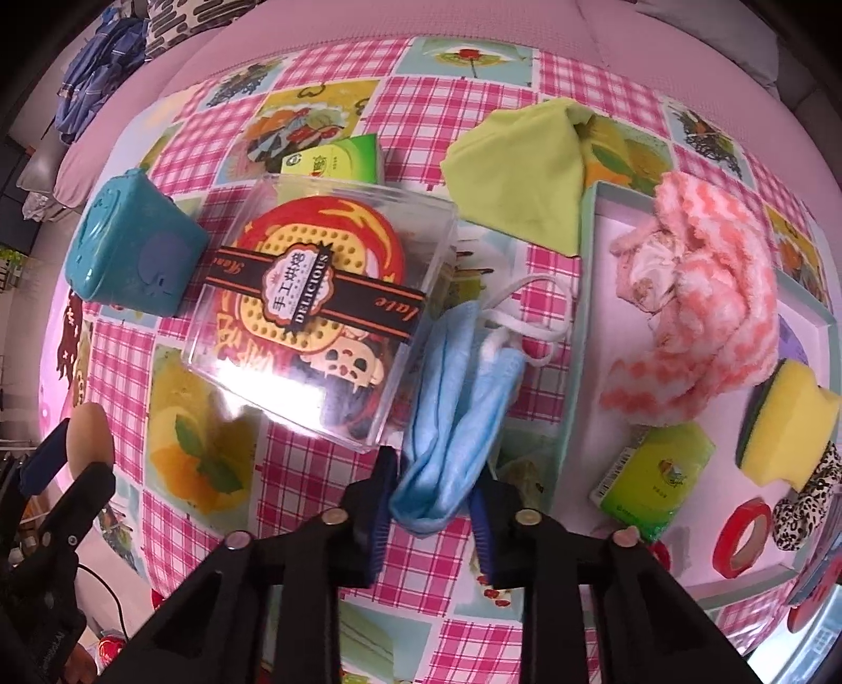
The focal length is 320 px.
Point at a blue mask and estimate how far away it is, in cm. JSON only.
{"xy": [469, 383], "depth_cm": 11.0}
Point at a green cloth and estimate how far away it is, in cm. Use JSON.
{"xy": [513, 172], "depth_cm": 15.9}
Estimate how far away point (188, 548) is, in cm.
16.3
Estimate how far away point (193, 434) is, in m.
0.172
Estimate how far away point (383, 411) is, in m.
0.107
